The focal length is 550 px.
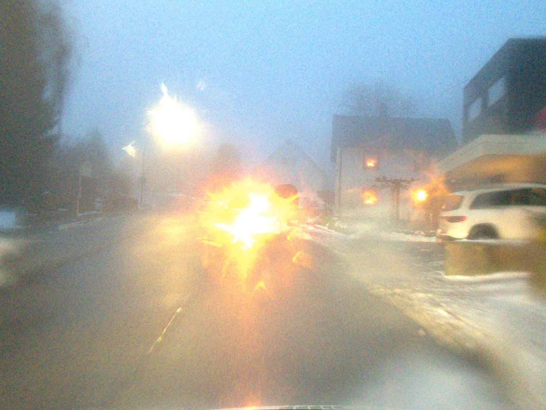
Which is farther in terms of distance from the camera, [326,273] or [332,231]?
[332,231]

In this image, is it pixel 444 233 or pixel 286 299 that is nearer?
pixel 286 299

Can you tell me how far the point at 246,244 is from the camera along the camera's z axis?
20.8m

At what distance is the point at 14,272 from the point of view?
1174 centimetres

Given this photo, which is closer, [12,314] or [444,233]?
[12,314]

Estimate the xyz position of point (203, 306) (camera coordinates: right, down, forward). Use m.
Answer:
(-1.04, 1.44, 8.28)

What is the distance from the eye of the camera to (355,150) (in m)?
42.0

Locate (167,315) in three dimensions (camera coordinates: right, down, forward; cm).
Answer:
(-143, 143, 753)

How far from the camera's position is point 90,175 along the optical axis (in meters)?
33.1

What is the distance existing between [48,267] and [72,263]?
103 centimetres

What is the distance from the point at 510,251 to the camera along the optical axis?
11.4m

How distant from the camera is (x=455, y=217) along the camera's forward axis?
12.8 metres

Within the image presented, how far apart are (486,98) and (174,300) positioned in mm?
13222

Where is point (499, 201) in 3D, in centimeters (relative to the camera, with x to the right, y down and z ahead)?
(528, -8, 1266)

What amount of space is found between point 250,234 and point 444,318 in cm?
1426

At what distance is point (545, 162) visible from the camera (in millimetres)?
15144

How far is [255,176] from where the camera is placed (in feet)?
186

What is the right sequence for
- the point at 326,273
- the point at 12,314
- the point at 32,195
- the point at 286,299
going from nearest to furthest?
the point at 12,314 < the point at 286,299 < the point at 326,273 < the point at 32,195

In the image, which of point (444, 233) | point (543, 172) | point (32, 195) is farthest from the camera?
point (32, 195)

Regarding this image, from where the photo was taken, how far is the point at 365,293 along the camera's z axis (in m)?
9.55

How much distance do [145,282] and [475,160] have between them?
31.8ft

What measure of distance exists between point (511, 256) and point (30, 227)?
1931cm

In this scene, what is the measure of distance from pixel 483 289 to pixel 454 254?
6.86ft
